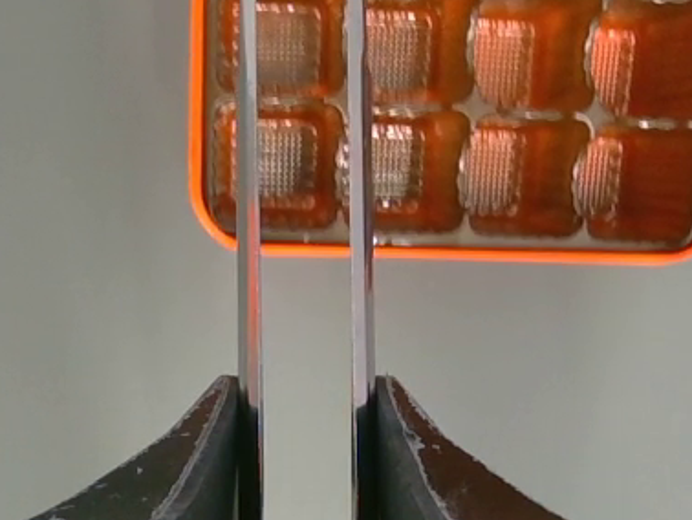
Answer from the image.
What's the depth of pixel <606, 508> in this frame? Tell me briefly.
From where the picture was taken, pixel <606, 508> is about 12.9 inches away.

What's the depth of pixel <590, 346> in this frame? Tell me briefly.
From where the picture was taken, pixel <590, 346> is about 12.4 inches away.

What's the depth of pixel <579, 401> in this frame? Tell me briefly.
From where the picture was taken, pixel <579, 401> is about 12.5 inches away.

